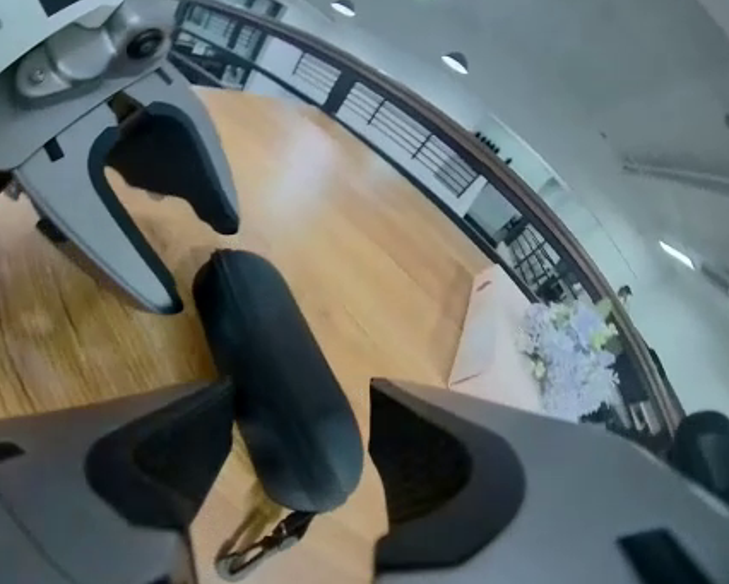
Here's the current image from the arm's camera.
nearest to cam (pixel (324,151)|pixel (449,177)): Pixel (324,151)
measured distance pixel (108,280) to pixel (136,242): 0.8 inches
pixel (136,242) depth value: 3.1 inches
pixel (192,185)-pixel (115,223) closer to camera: Pixel (115,223)
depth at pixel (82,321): 3.9 inches
